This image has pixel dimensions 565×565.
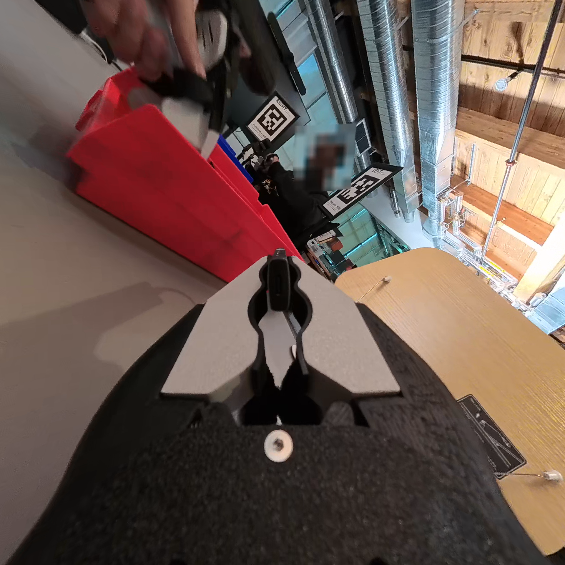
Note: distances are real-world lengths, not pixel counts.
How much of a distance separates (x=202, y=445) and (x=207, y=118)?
0.947 feet

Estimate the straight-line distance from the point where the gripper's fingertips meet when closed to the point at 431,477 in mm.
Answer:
123

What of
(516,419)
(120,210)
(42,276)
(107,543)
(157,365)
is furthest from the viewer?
(516,419)

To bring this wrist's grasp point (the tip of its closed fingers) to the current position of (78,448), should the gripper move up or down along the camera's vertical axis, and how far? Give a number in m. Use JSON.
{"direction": "down", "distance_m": 0.053}

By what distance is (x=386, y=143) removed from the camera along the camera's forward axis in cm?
406.7

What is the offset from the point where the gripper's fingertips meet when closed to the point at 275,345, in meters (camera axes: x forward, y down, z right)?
(0.211, 0.111, -0.009)

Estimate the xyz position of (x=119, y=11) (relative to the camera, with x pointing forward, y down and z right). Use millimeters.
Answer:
(175, -201, -121)

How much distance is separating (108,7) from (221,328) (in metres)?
0.25

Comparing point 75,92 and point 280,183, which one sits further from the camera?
point 280,183

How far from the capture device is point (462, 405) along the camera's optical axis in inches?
10.76

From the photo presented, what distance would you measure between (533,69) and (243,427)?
391.6 centimetres

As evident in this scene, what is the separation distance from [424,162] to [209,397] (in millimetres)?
4611

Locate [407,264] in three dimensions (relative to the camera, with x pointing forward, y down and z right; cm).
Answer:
(40.7, -3.1, 21.4)

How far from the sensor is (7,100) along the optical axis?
0.20 meters

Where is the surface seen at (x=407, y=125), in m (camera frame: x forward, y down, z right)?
(3.596, -2.386, 1.899)

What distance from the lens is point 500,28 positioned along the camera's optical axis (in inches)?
91.82

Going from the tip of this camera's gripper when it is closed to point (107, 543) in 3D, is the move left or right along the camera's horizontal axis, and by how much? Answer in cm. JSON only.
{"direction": "left", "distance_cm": 2.7}

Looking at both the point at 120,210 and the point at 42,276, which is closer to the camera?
the point at 42,276

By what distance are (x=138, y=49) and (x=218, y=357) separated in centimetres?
26.5

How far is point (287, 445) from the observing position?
0.167 feet

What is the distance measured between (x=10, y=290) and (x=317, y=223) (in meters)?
1.06

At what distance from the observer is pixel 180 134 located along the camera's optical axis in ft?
0.61

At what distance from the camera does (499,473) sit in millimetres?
235

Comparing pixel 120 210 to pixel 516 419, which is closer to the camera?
pixel 120 210

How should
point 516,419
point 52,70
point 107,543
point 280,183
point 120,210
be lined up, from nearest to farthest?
point 107,543 → point 120,210 → point 516,419 → point 52,70 → point 280,183

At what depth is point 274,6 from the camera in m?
3.77

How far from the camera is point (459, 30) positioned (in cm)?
223.2
